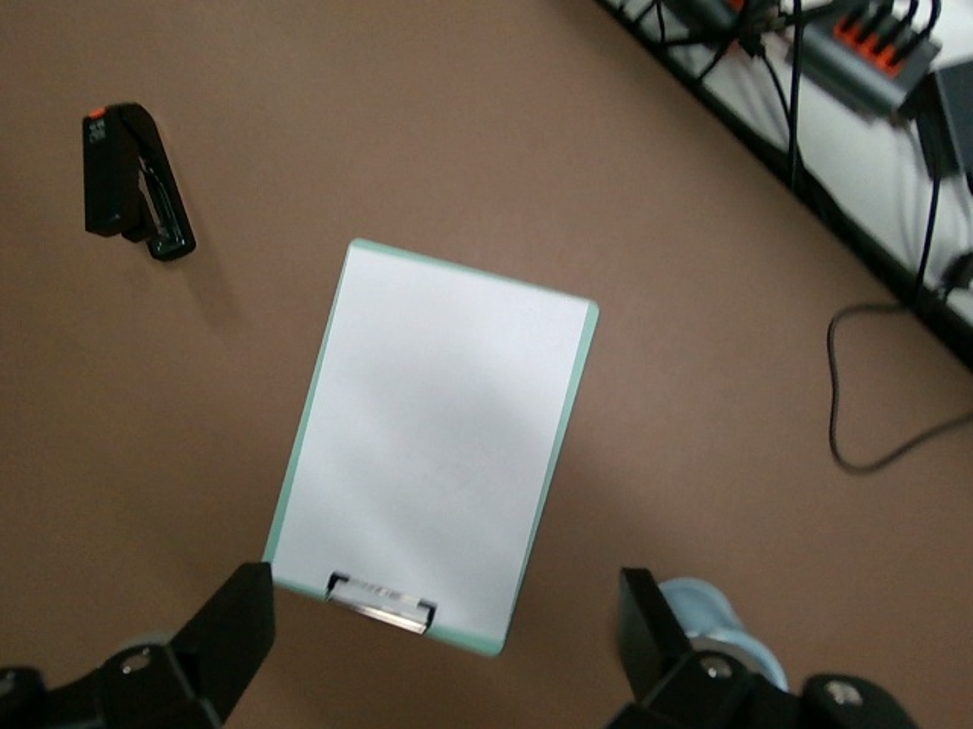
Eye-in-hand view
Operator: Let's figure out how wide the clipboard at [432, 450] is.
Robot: 22.2 centimeters
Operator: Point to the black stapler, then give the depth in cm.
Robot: [134, 179], 47.2 centimeters
